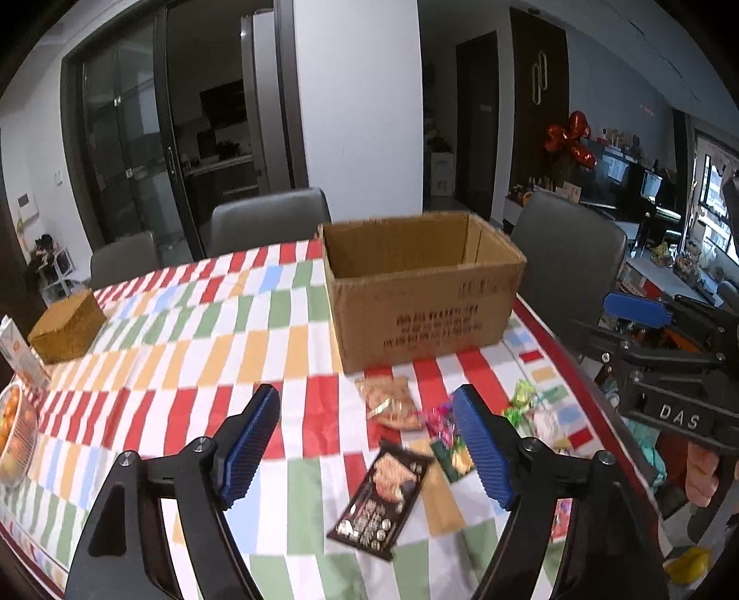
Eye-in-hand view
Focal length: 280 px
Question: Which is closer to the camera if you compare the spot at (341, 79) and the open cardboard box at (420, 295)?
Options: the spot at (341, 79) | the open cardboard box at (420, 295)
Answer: the open cardboard box at (420, 295)

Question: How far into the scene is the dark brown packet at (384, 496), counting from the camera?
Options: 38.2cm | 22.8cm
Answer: 22.8cm

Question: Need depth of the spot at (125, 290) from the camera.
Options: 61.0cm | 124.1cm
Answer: 61.0cm

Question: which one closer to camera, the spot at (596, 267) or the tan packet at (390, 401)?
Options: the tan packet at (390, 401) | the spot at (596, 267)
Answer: the tan packet at (390, 401)

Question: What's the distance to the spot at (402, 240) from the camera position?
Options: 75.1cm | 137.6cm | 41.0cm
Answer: 41.0cm

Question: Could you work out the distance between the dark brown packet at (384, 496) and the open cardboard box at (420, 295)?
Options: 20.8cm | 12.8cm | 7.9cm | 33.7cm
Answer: 20.8cm

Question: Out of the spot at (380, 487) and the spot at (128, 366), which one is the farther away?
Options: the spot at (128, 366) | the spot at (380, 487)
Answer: the spot at (128, 366)

